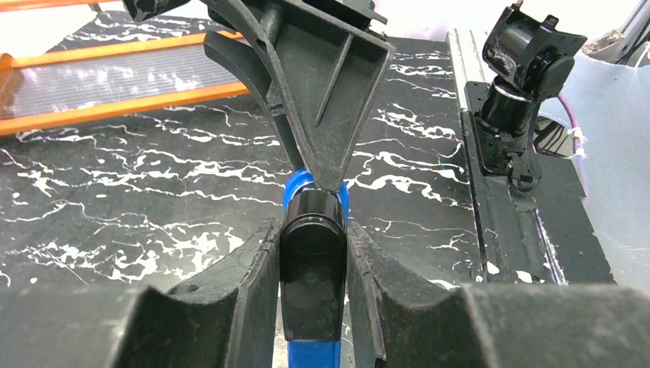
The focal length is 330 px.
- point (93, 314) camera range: 3 cm
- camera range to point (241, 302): 6 cm
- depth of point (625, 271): 32 cm
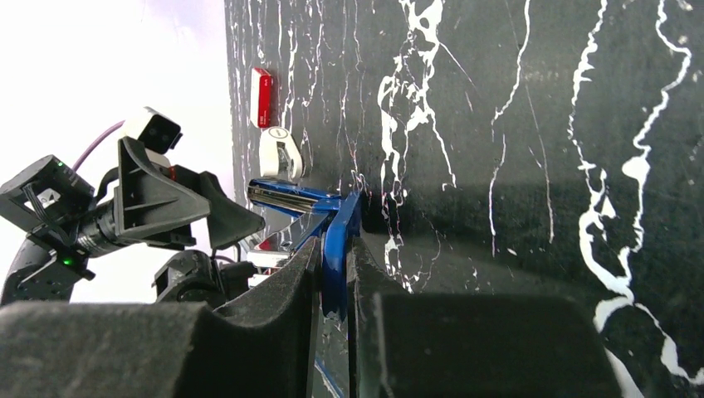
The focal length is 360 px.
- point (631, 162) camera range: 11 cm
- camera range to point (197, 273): 47 cm
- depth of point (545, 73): 13 cm
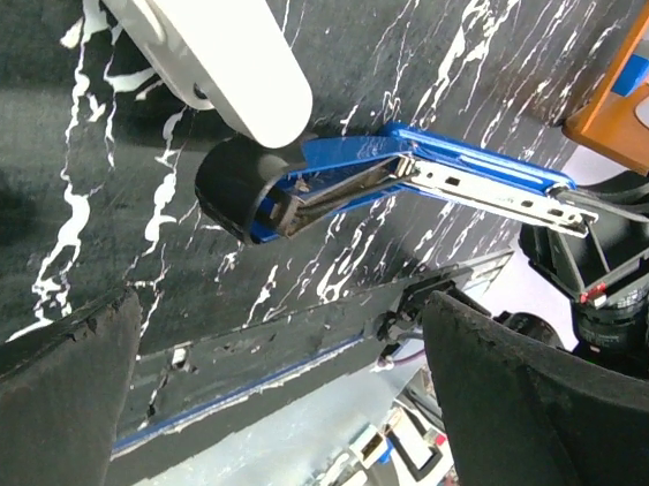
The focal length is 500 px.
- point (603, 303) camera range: 36 cm
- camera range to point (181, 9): 10 cm
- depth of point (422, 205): 39 cm
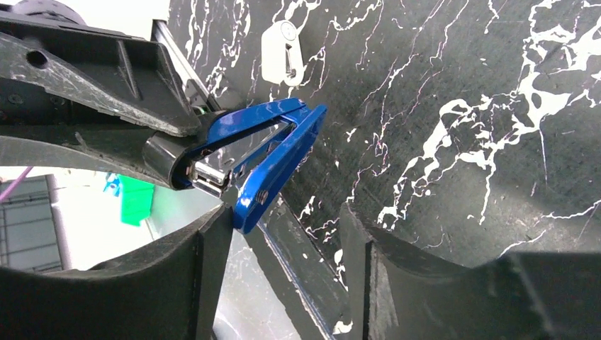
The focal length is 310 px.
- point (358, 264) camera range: 10 cm
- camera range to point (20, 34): 15 cm
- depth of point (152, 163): 15 cm
